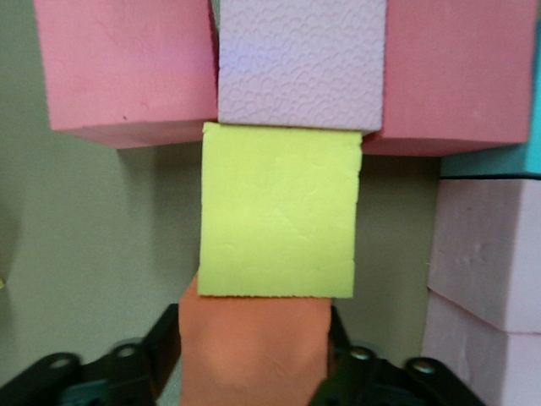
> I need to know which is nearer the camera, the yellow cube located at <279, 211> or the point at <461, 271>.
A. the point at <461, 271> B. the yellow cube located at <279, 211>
B.
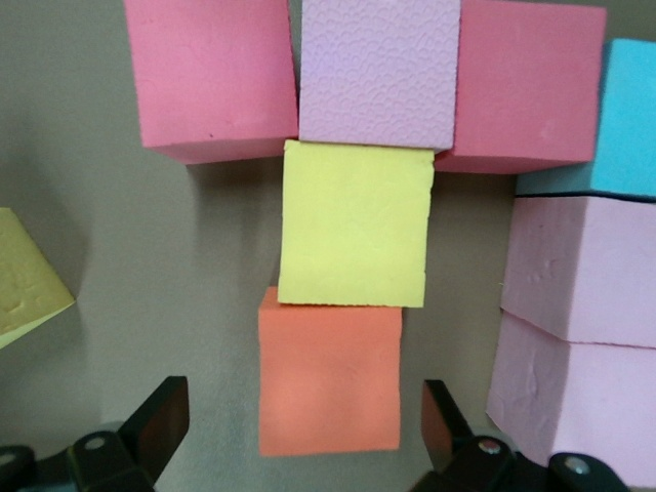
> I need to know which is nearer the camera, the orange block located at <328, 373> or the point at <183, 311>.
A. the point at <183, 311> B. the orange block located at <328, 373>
B.
